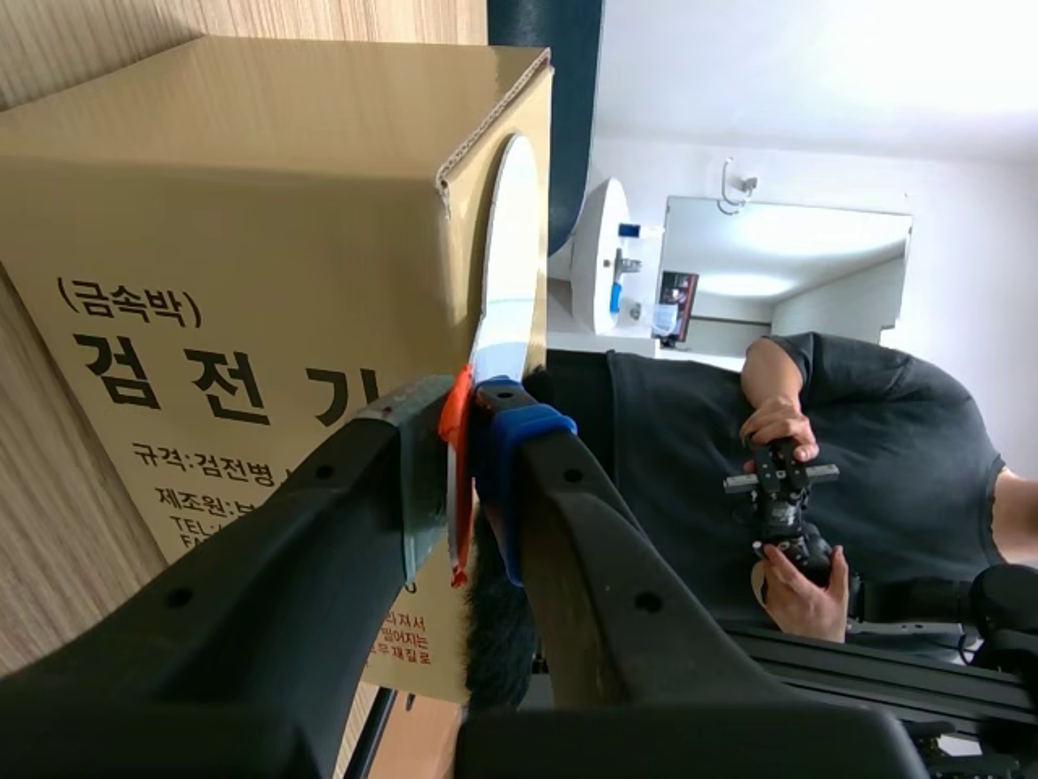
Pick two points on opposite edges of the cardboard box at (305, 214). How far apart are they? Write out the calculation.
Physical span ≈ 13.7 cm
Edges: (53, 356), (550, 78)
Apparent span = √((550 - 53)² + (356 - 78)²) = 569 px
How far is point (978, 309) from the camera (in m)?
2.249
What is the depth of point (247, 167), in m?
0.106
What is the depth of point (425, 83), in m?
0.145
